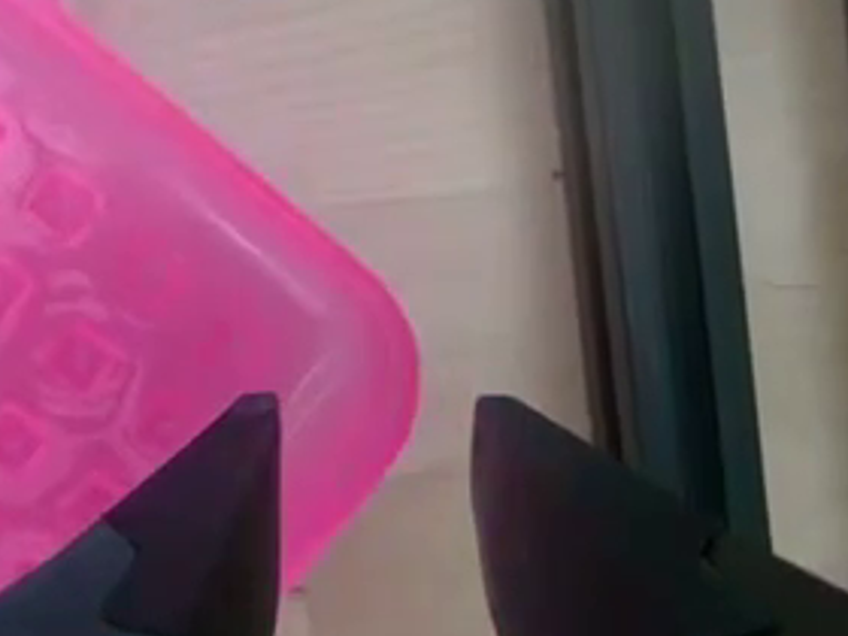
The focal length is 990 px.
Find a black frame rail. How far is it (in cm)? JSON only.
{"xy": [649, 98], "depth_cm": 15.2}
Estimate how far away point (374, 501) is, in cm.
16.2
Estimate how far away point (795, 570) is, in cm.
6.5
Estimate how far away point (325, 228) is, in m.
0.161
